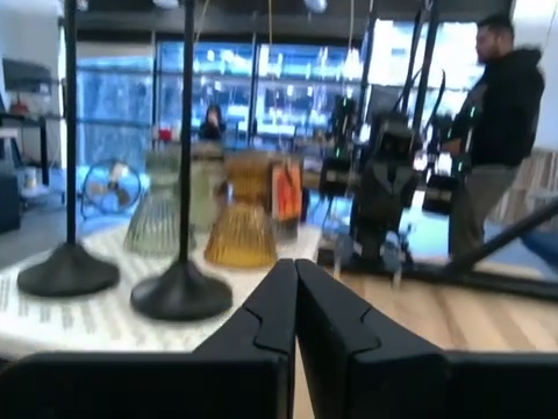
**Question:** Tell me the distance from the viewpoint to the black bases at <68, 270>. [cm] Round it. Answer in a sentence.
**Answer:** The depth of the black bases at <68, 270> is 27 centimeters.

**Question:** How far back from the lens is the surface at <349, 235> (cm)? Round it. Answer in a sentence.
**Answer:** From where the picture was taken, the surface at <349, 235> is about 81 centimeters away.

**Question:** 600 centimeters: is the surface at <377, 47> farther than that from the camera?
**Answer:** nope

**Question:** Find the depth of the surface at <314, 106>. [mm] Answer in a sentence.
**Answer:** The surface at <314, 106> has a depth from the camera of 3676 millimeters.

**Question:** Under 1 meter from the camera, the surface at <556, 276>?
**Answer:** yep

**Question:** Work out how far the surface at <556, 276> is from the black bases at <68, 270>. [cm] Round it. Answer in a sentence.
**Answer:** The direct distance between the surface at <556, 276> and the black bases at <68, 270> works out to 86 centimeters.

